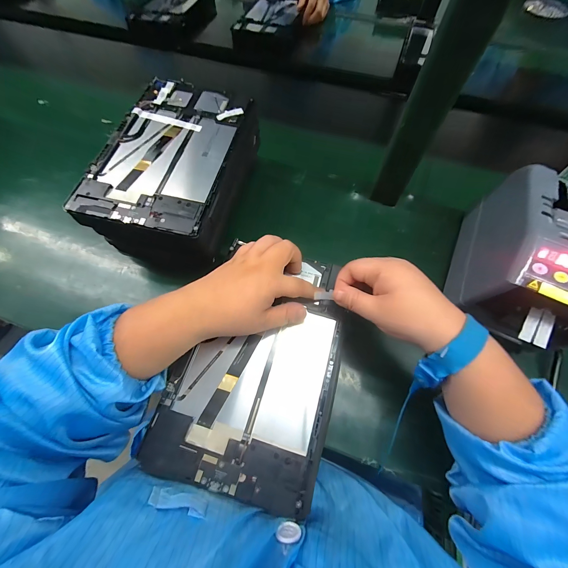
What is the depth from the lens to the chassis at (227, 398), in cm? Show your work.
Edge pixels: (321, 300), (253, 507)
True span across the line of sight ≈ 22.1 cm
Span in the image = √((321 − 253)² + (507 − 300)²) = 218 px
Focal length ≈ 260 px
Distance = focal length × true span / span in the image = 260 × 22.1 / 218 = 26.4 cm
